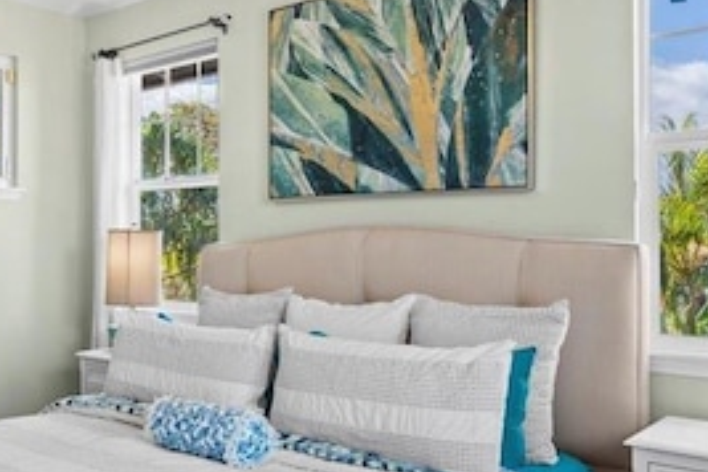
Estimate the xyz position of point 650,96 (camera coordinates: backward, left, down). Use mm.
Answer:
(-3069, -977, -474)

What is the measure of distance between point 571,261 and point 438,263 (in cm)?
47

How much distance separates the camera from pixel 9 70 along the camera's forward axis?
14.3ft

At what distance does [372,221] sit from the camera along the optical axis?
3.56 meters

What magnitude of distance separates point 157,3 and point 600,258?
2.75 meters

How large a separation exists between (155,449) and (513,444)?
108 centimetres

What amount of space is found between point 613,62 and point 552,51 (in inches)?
8.5

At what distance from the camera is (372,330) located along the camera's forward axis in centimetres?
290

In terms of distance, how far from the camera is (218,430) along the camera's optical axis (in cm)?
239

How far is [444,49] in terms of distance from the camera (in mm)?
3365

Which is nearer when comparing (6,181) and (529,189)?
(529,189)

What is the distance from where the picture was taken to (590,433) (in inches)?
112

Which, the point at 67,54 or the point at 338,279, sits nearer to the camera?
the point at 338,279

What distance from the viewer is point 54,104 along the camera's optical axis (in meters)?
4.57

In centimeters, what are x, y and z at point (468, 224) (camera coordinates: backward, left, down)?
(-333, -42, -4)

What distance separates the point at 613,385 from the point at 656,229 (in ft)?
1.91

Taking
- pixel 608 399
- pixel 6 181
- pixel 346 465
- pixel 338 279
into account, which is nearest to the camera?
pixel 346 465

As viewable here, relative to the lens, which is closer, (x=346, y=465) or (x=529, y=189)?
(x=346, y=465)

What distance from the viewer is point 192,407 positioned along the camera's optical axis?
8.24 ft

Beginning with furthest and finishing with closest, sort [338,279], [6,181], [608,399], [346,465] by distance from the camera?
[6,181] → [338,279] → [608,399] → [346,465]

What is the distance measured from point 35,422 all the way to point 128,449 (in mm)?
516

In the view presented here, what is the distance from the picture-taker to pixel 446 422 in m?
2.34

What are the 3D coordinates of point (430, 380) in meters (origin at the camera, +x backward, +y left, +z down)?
(-2.40, -0.20, 0.41)
